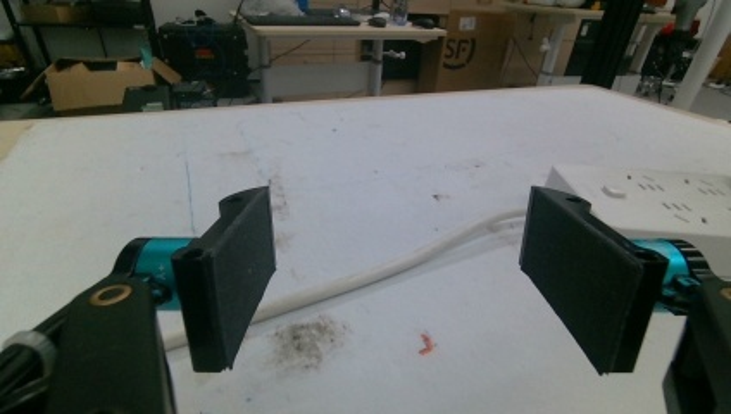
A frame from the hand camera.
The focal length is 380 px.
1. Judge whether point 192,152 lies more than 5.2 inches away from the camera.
yes
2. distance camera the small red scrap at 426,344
~17.1 centimeters
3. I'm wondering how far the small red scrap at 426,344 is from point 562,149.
~30.8 centimeters
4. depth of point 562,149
~39.0 centimeters
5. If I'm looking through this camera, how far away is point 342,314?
~18.3 centimeters
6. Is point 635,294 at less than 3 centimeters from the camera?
no
